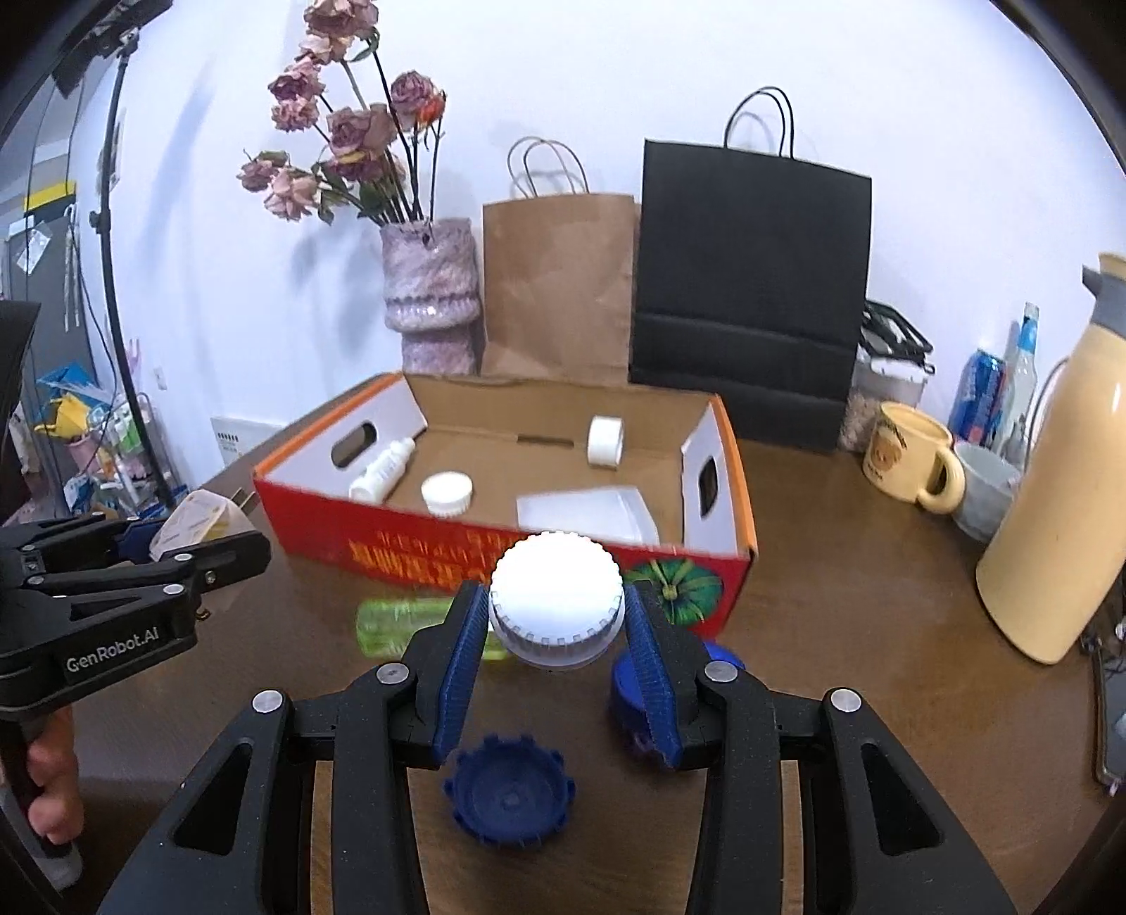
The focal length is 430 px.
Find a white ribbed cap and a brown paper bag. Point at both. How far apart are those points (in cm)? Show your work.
White ribbed cap: at (557, 611), depth ≈ 11.1 cm
Brown paper bag: at (561, 252), depth ≈ 47.1 cm
Offset in the image plane ≈ 30.6 cm
Depth offset = 47.1 - 11.1 = 36.0 cm
Distance = √(offset in the image plane² + depth offset²) = √(30.6² + 36.0²) = 47.2 cm
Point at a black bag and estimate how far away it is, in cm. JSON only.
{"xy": [752, 249], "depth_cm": 36.4}
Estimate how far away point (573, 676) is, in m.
0.213
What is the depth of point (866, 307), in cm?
36.3
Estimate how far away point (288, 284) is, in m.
0.673
